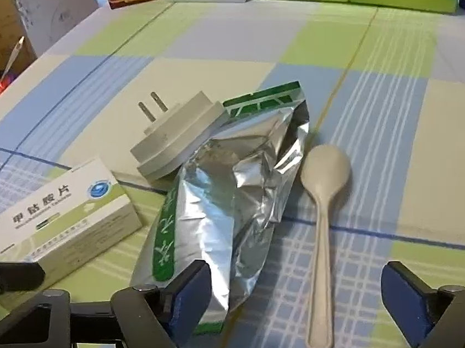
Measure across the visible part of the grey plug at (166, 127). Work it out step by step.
Real size ≈ 6.6 cm
Opposite edges: (135, 158), (202, 92)
Size in pixels = sqrt((202 - 135)^2 + (158 - 92)^2) = 94 px
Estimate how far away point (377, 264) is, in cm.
23.4
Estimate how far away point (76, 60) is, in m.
0.461
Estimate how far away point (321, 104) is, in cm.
34.2
